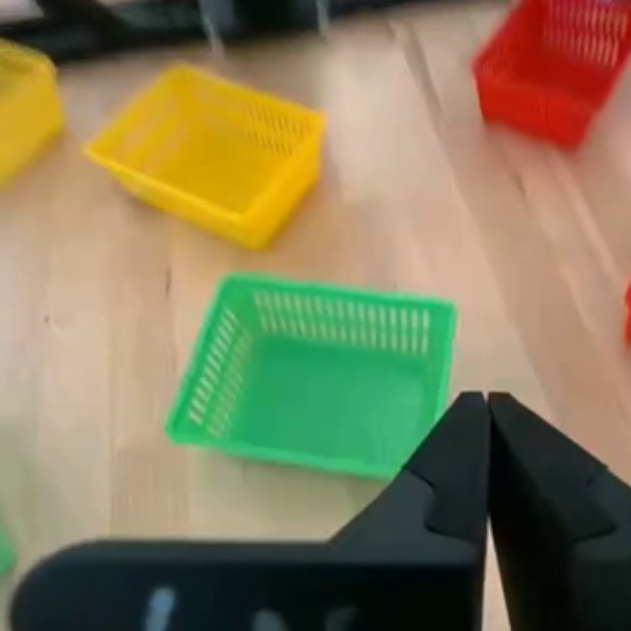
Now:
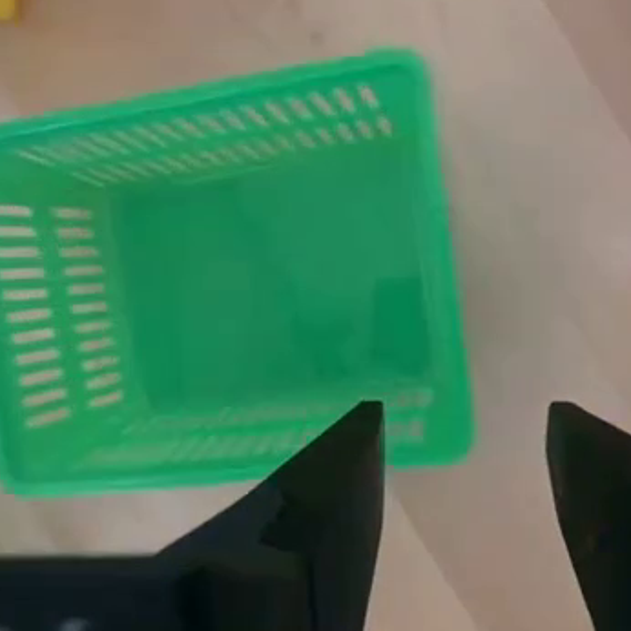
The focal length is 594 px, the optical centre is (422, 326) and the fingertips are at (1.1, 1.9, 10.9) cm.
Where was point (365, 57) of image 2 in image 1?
[432, 298]
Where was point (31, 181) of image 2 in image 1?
[246, 310]
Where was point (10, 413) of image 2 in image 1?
[184, 407]
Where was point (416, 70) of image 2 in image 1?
[453, 313]
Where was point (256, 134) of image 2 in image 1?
[362, 326]
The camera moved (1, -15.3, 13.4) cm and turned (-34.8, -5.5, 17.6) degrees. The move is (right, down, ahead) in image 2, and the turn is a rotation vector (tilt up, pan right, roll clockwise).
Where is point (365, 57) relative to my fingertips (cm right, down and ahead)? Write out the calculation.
In image 1: (432, 298)
Lens distortion: small
Without the rotation = (432, 298) rotated by (34.8, 5.5, -17.6) degrees = (422, -137)
Shift in y = -137 - 57 = -194 px
Pixels from centre = -137 - 326 = -463 px
Depth = (focal length * move down - pixels from centre * move ahead) / shift = (594 * (-15.3) - (-463) * 13.4) / (-194) = (-9088.2 - (-6204.2)) / (-194) = -2884 / (-194) = 14.9 cm
Right of the camera = (x - centre x) * depth / focal length = (365 - 422) * 14.9 / 594 = -1.4 cm
Down from the camera = (y - centre y) * depth / focal length = (57 - 326) * 14.9 / 594 = -6.7 cm
Offset = (right, down, depth) - fingertips = (-1.4, -6.7, 14.9) - (1.1, 1.9, 10.9) = (-2.5, -8.6, 4.0) cm
Would the fingertips close on that exact spot? no
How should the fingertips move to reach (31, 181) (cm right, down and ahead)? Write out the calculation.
In image 1: (246, 310)
Lens distortion: small
Without the rotation = (246, 310) rotated by (34.8, 5.5, -17.6) degrees = (220, -35)
Shift in y = -35 - 181 = -216 px
Pixels from centre = -35 - 326 = -361 px
Depth = (focal length * move down - pixels from centre * move ahead) / shift = (594 * (-15.3) - (-361) * 13.4) / (-216) = (-9088.2 - (-4837.4)) / (-216) = -4250.8 / (-216) = 19.7 cm
Right of the camera: about -13.1 cm
Down from the camera: about -4.9 cm
Offset = (right, down, depth) - fingertips = (-13.1, -4.9, 19.7) - (1.1, 1.9, 10.9) = (-14.2, -6.8, 8.8) cm
Would the fingertips close on that exact spot? no
